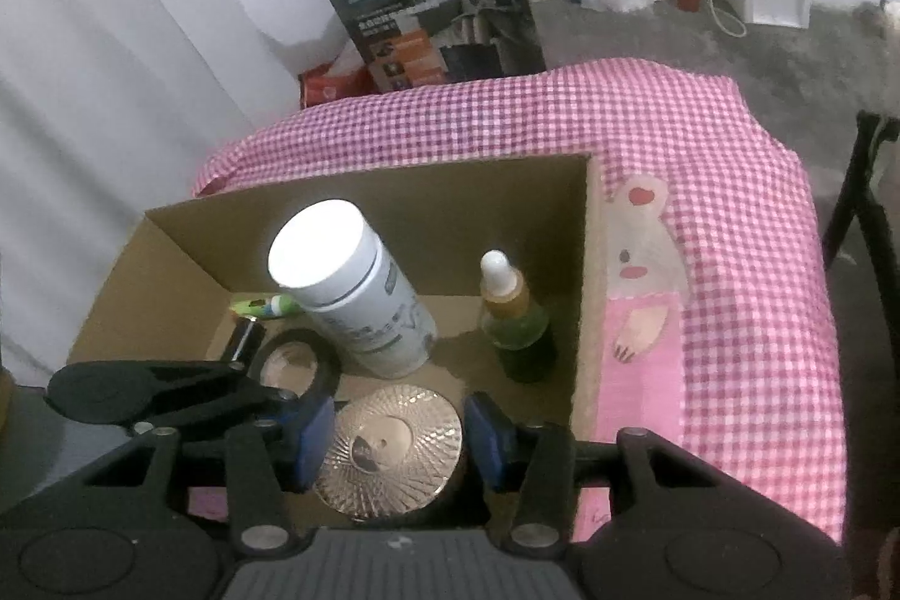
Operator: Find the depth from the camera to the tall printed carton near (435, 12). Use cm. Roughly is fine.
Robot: 89 centimeters
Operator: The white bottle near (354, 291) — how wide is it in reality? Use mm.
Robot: 47 millimeters
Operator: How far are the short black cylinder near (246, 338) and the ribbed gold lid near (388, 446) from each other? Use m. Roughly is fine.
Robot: 0.20 meters
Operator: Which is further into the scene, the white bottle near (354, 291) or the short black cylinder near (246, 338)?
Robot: the short black cylinder
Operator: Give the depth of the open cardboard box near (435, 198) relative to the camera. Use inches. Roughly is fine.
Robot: 8 inches
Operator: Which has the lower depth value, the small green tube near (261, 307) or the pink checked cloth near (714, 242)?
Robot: the pink checked cloth
